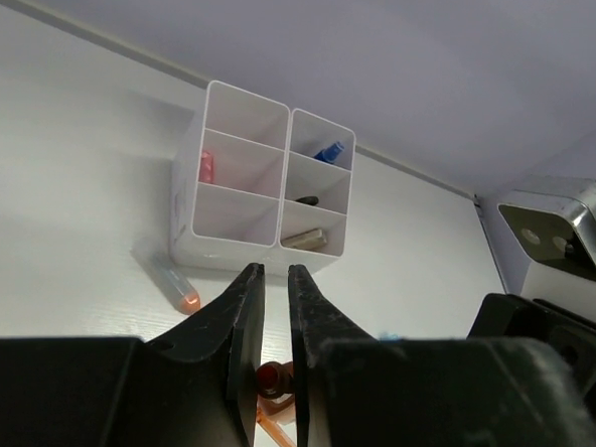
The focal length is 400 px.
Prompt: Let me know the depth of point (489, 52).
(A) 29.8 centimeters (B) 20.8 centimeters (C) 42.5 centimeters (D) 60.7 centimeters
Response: D

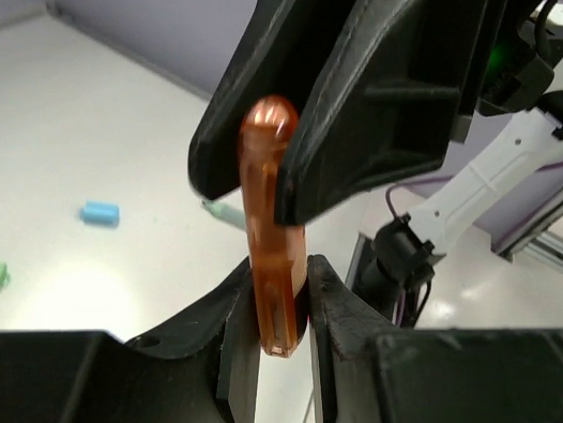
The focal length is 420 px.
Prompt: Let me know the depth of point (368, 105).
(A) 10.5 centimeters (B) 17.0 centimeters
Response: A

